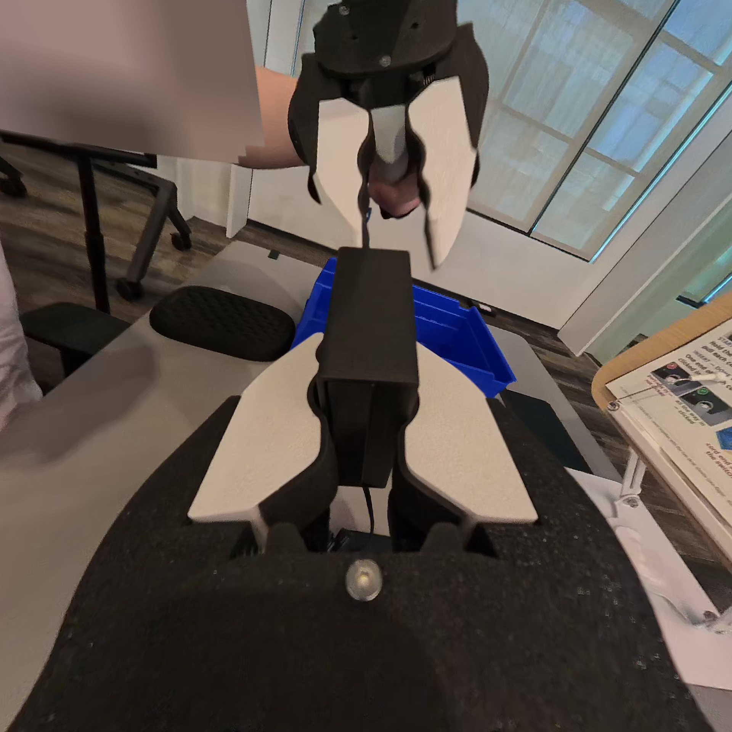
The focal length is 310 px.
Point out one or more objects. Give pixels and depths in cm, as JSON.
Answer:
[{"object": "black switch", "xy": [372, 317], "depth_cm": 8.3}]

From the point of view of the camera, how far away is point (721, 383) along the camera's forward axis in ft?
1.00

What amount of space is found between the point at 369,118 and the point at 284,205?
115.08 inches

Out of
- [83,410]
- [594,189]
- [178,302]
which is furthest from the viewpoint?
[594,189]

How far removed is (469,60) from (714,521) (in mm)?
374

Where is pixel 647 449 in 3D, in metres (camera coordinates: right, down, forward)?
(0.283, 0.084, 0.309)

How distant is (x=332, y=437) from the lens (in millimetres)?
89

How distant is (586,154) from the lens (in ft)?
8.15

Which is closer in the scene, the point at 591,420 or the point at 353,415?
the point at 353,415

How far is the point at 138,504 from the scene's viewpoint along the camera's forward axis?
0.06m

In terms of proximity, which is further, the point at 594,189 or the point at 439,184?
the point at 594,189

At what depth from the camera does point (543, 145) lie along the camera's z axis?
2455 millimetres

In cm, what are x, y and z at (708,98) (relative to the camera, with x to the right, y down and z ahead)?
(253.6, -197.8, 227.1)

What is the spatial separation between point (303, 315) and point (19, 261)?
1.89 metres

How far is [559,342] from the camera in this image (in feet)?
10.66

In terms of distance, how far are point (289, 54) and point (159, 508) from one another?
304.3cm

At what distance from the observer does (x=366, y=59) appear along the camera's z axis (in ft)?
0.51

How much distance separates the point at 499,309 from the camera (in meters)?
3.26
